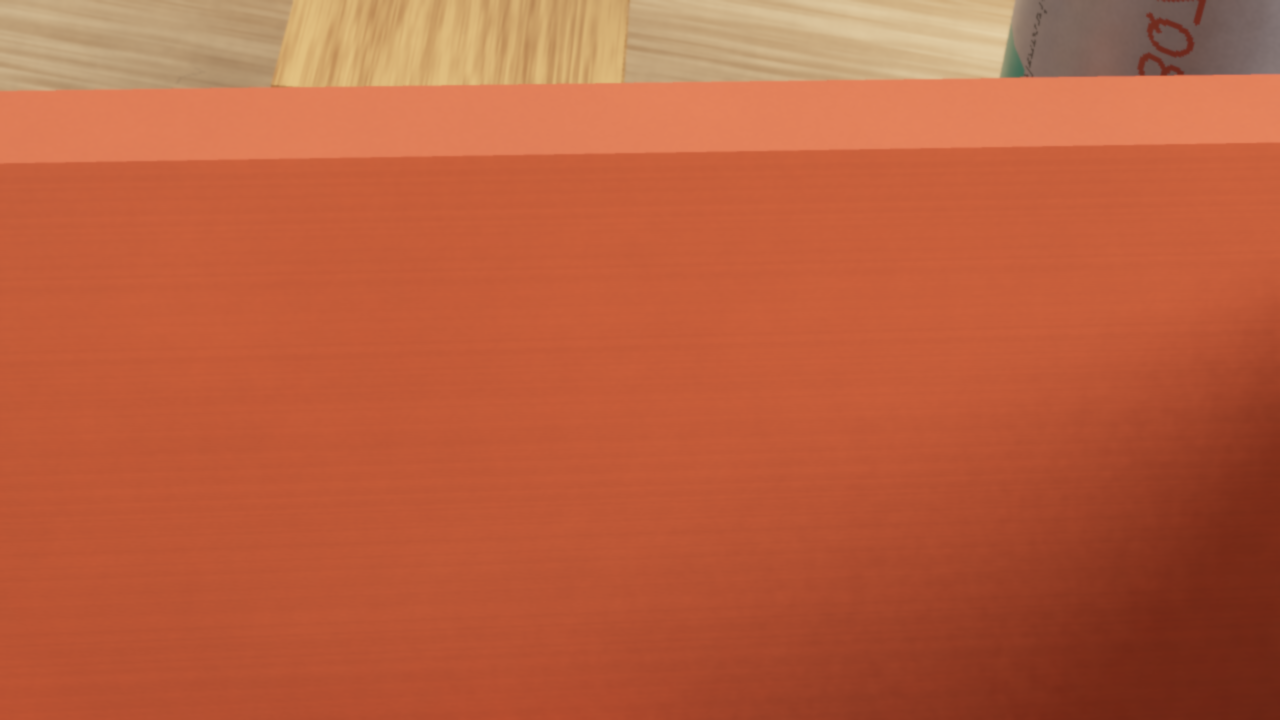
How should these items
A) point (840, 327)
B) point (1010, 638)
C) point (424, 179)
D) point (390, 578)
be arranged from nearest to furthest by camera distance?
1. point (424, 179)
2. point (840, 327)
3. point (390, 578)
4. point (1010, 638)

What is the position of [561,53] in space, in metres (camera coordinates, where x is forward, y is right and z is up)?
(0.382, -0.013, 0.051)

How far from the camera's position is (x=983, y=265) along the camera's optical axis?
27.9 centimetres

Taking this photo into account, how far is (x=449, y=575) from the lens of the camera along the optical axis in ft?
1.011

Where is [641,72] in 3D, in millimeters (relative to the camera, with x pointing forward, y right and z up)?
(474, 0, 59)

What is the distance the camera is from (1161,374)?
0.295m

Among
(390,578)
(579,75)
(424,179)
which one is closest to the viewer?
(424,179)

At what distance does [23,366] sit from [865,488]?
0.109 m

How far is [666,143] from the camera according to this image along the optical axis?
0.263m

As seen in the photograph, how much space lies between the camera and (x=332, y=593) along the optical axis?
1.012ft

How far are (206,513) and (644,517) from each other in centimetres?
5.7

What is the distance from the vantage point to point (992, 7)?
49.8 cm

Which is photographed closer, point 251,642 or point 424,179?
point 424,179

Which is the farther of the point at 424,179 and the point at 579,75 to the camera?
the point at 579,75

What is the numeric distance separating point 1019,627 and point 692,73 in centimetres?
18.1

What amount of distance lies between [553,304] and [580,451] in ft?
0.085

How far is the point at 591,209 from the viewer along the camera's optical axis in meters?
0.267

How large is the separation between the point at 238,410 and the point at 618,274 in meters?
0.050

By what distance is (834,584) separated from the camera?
1.041 ft

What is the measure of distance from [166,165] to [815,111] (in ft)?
0.245

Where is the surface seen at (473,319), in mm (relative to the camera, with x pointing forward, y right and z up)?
(277, -20, 5)

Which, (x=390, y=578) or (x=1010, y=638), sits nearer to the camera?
(x=390, y=578)

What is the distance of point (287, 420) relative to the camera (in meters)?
0.285
